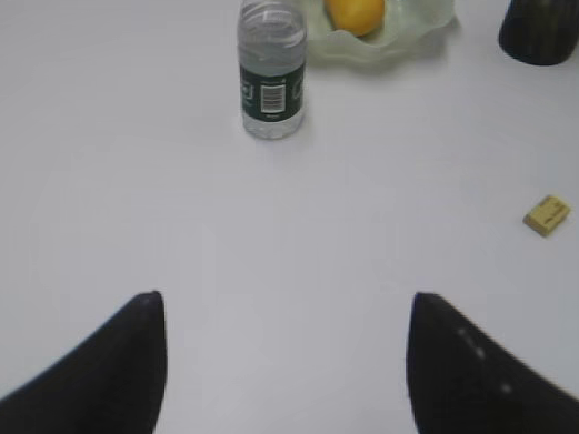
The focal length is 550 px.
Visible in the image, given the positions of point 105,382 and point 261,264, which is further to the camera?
point 261,264

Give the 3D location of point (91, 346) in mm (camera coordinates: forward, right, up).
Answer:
(93, -33, -22)

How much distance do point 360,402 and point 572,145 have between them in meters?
0.31

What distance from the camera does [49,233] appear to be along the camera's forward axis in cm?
44.3

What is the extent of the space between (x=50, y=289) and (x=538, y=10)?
0.51 m

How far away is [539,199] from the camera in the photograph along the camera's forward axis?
1.540ft

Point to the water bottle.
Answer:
[271,62]

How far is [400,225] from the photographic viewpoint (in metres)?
0.45

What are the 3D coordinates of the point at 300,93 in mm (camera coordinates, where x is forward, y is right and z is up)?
(482, 10, 110)

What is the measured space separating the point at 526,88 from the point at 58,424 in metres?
0.57

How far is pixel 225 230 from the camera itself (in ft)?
1.47

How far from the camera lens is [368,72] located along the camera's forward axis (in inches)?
22.33

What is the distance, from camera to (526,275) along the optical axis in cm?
42.5

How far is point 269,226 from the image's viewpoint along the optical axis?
44.8 cm

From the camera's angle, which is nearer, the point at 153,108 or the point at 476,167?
the point at 476,167

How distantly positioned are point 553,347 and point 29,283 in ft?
1.25

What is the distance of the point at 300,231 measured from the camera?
44.6 centimetres
